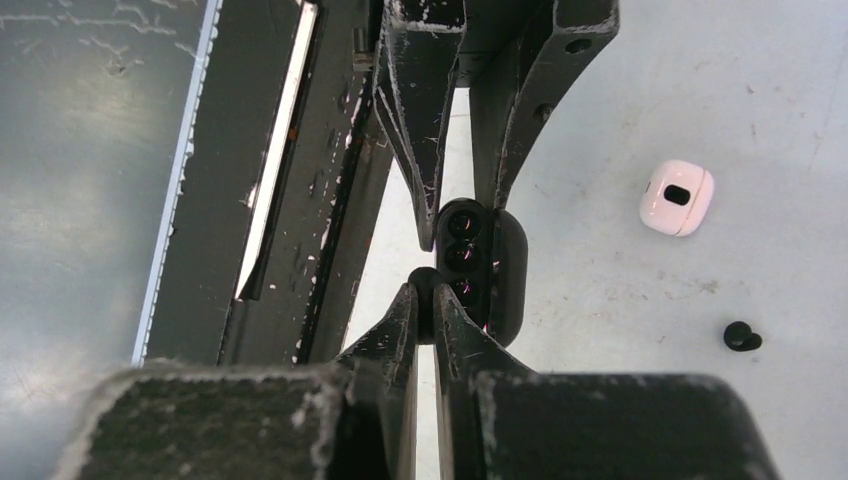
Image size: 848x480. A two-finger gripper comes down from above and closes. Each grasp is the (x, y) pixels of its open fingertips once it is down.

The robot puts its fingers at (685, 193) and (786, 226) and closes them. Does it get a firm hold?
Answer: No

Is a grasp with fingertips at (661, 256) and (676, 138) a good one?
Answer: Yes

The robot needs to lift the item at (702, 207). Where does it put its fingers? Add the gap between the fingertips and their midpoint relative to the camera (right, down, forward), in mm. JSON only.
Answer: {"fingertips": [[629, 185], [709, 211]], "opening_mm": 65, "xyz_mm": [183, -32, 323]}

